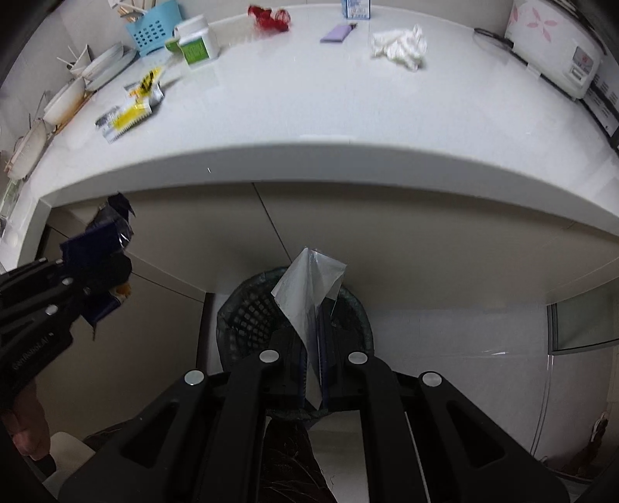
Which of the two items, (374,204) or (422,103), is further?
(374,204)

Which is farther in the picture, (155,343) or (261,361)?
(155,343)

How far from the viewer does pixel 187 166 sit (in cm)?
15.0

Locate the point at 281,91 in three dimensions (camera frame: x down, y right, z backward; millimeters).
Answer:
(-123, -26, -152)

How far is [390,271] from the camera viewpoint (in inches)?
15.27

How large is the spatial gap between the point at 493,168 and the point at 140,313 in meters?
0.758

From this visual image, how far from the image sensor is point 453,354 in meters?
0.800

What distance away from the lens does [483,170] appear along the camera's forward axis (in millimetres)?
121

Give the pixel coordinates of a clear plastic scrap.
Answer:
(306, 286)

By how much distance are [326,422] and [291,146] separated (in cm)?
96.5

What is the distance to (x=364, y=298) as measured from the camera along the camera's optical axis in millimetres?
603

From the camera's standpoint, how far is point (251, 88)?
0.160m

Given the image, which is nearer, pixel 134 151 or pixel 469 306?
pixel 134 151

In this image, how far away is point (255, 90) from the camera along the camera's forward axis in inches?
6.18

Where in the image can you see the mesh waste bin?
(248, 313)

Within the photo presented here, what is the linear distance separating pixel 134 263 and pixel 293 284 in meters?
0.583

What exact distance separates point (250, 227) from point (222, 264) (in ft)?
0.698

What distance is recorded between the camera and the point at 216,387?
65mm

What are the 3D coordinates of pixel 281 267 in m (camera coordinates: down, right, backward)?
(0.027, -0.061, -0.426)
